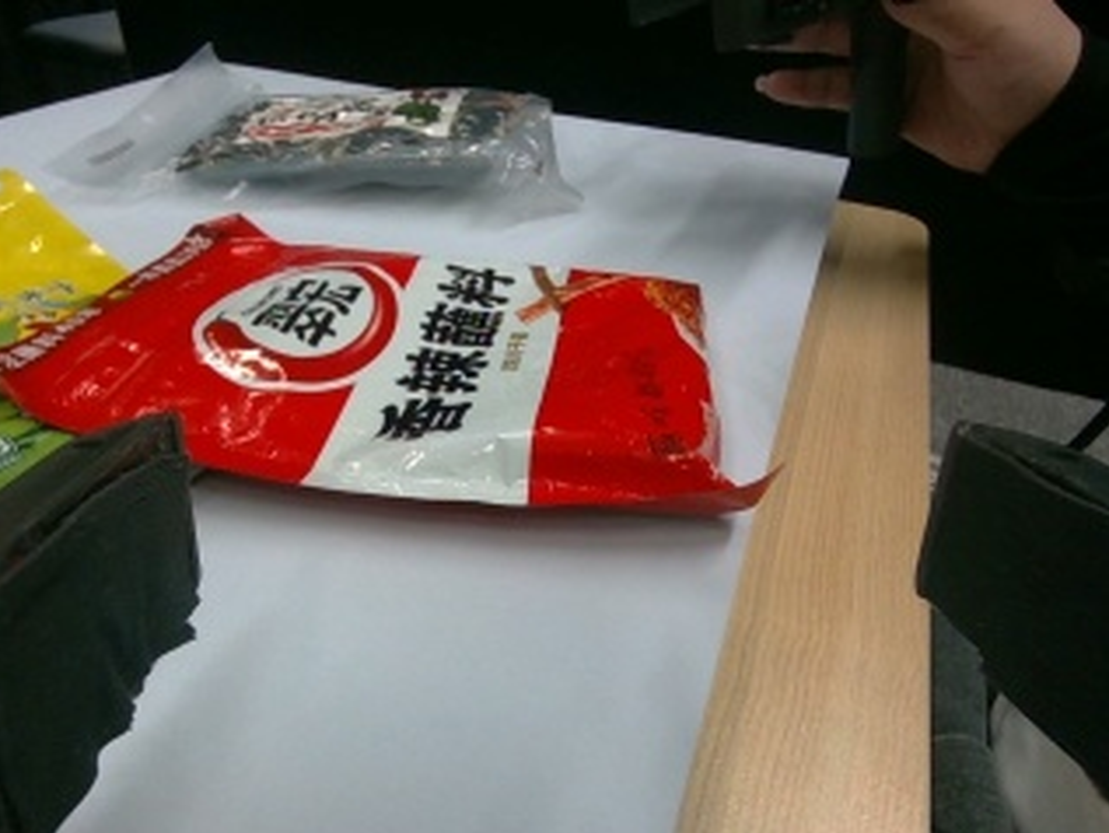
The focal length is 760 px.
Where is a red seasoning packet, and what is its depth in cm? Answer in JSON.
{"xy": [365, 372], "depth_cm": 23.3}
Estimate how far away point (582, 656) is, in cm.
17.3
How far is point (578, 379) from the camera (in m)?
0.23
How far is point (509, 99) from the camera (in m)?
0.43
